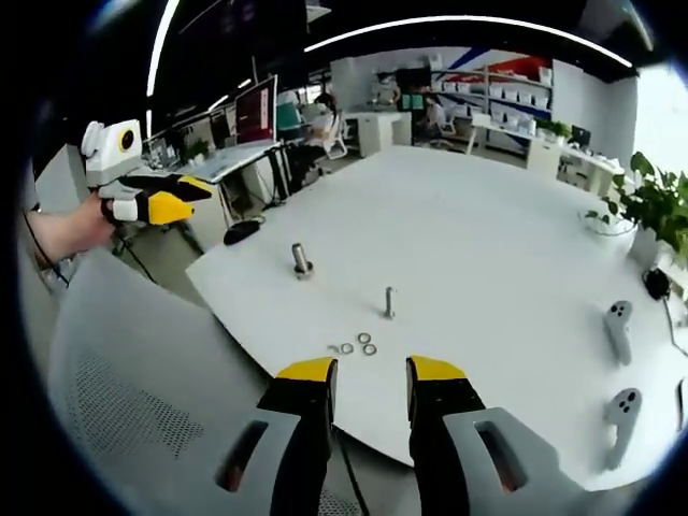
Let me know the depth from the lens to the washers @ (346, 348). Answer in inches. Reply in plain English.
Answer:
The washers @ (346, 348) sit about 11.3 inches away.
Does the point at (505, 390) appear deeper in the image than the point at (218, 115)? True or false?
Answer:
False
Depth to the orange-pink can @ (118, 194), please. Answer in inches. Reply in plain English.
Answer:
This photo doesn't show any orange-pink can.
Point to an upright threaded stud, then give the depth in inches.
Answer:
(389, 301), 11.8 inches
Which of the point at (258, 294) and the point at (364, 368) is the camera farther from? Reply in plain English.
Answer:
the point at (258, 294)
